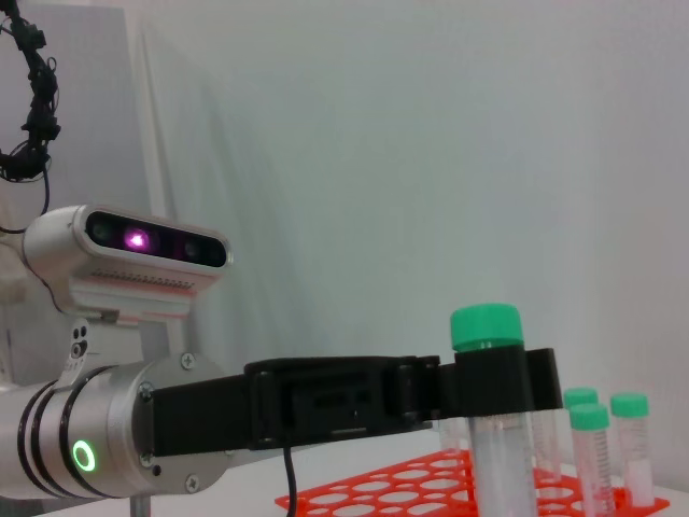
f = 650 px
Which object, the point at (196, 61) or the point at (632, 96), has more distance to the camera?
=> the point at (196, 61)
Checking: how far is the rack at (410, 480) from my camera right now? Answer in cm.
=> around 49.0 centimeters
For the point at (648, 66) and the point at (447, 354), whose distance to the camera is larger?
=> the point at (447, 354)
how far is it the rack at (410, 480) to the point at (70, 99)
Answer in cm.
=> around 160.2 centimeters
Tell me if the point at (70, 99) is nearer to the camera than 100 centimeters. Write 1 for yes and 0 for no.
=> 0
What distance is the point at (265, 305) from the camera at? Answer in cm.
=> around 116.7 centimeters
